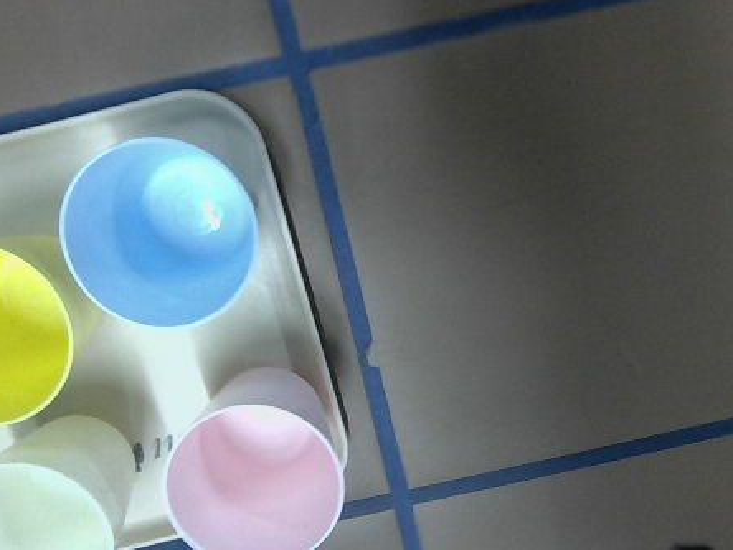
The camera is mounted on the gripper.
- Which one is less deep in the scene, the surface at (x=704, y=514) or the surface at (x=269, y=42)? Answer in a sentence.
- Of the surface at (x=704, y=514) and the surface at (x=269, y=42), the one in front from the camera's view is the surface at (x=269, y=42).
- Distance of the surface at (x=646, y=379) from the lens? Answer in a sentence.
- The image puts the surface at (x=646, y=379) at a depth of 41.5 centimeters.
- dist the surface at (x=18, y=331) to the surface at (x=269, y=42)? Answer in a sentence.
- distance from the surface at (x=18, y=331) to the surface at (x=269, y=42) is roughly 19.1 centimeters
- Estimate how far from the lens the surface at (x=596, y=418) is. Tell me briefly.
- The depth of the surface at (x=596, y=418) is 41.8 centimeters.
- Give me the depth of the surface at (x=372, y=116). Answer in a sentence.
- From where the picture was taken, the surface at (x=372, y=116) is about 38.1 centimeters away.
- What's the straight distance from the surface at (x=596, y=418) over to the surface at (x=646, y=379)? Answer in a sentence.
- In the real scene, the surface at (x=596, y=418) and the surface at (x=646, y=379) are separated by 3.4 centimeters, point to point.
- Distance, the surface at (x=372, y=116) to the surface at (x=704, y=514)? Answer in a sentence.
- In the real scene, the surface at (x=372, y=116) and the surface at (x=704, y=514) are separated by 29.1 centimeters, point to point.
